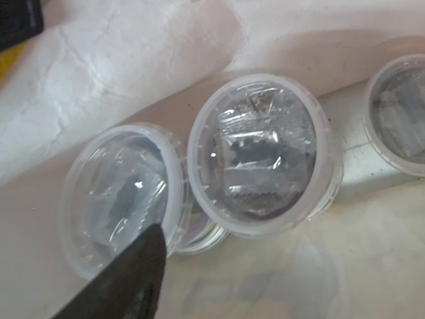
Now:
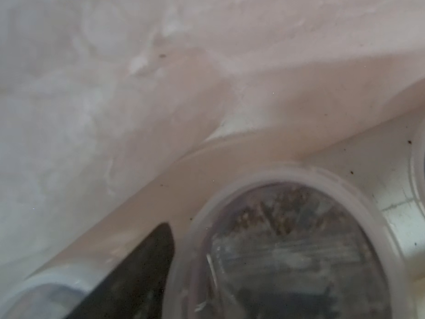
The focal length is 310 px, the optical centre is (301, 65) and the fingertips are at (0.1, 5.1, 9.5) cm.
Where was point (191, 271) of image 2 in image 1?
[204, 135]
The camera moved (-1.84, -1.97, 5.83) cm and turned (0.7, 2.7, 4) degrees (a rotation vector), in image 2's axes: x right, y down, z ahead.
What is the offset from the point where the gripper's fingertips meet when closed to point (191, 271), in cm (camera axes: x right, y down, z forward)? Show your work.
Match in image 1: (204, 135)
Lens distortion: small
With the camera's turn undone = (204, 135) rotated by (-0.7, -2.7, -4) degrees = (193, 147)
Parallax in y = 147 - 271 = -124 px
Pixels from centre = 147 - 65 = 82 px
Depth = (focal length × move down - pixels from centre × move ahead) / parallax = (310 × (-1.97) - 82 × 5.83) / (-124) = (-610.7 - 478.06) / (-124) = -1088.76 / (-124) = 8.8 cm
Right of the camera ≈ -3.1 cm
Down from the camera ≈ 5.5 cm
Offset = (right, down, depth) - fingertips = (-3.1, 5.5, 8.8) - (0.1, 5.1, 9.5) = (-3.2, 0.4, -0.7) cm
Would closing now pinch that exact spot? maybe
